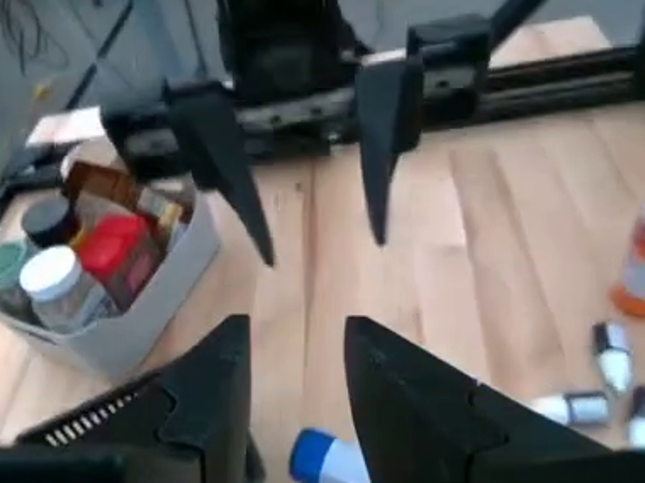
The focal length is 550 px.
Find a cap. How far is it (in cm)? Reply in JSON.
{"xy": [51, 272], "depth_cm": 41.1}
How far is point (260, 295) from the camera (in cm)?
49.0
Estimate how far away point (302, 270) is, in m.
0.498
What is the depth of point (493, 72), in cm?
59.9
